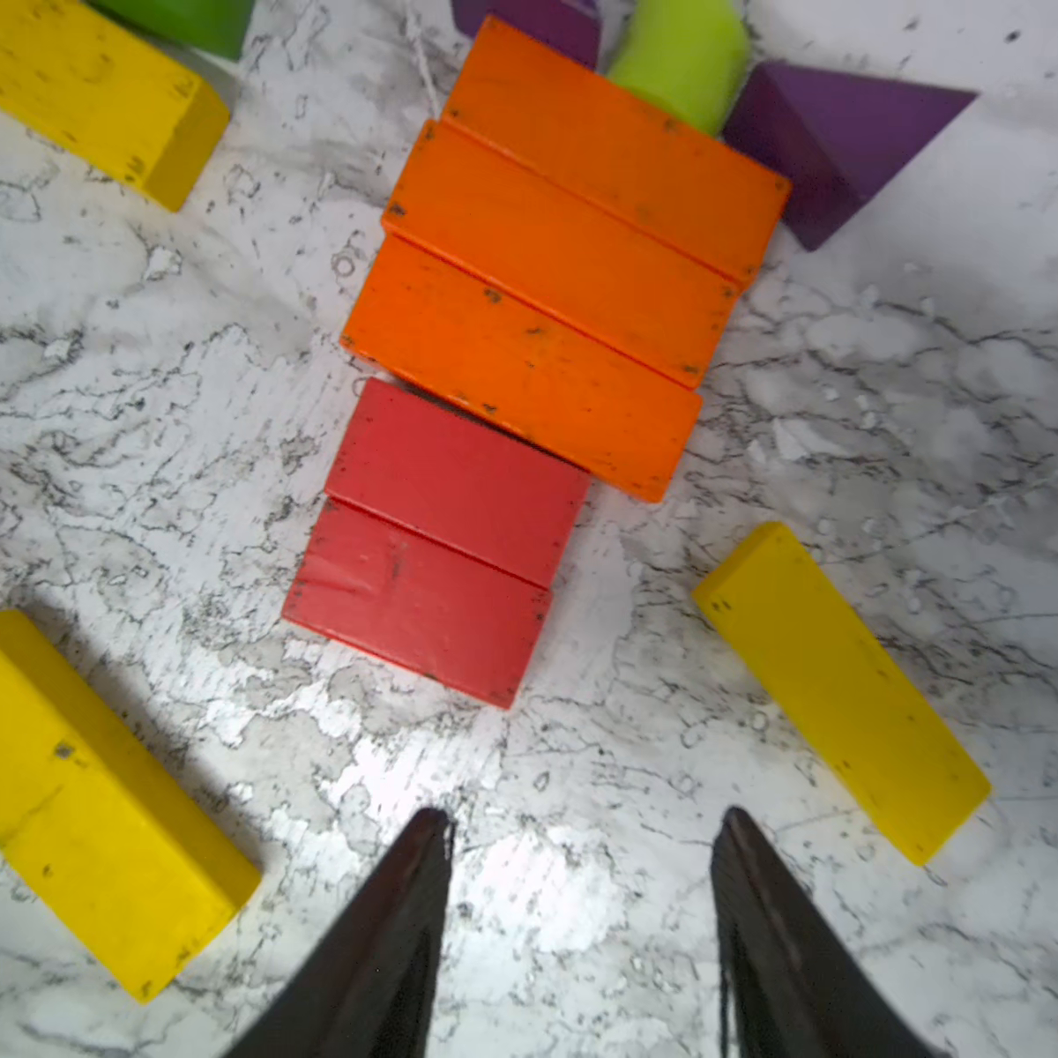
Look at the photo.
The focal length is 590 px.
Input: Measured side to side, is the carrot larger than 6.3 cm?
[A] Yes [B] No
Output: B
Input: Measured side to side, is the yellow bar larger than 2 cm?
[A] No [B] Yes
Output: B
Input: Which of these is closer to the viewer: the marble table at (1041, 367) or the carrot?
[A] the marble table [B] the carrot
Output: B
